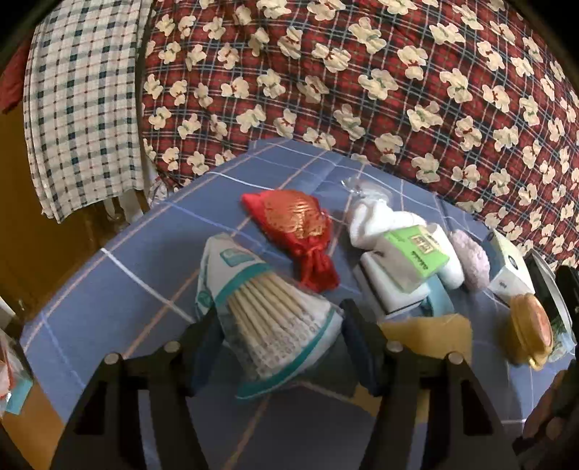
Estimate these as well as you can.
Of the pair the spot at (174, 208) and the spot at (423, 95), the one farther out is the spot at (423, 95).
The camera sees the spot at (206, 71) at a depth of 40.9 cm.
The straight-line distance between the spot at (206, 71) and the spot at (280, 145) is 30.6 cm.
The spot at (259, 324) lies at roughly 9.0 cm from the camera.
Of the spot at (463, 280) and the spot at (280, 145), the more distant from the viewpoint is the spot at (280, 145).
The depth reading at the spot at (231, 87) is 43.9 cm.
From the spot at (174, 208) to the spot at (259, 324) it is 18.6 cm.
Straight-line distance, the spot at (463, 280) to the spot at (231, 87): 60.7 cm.
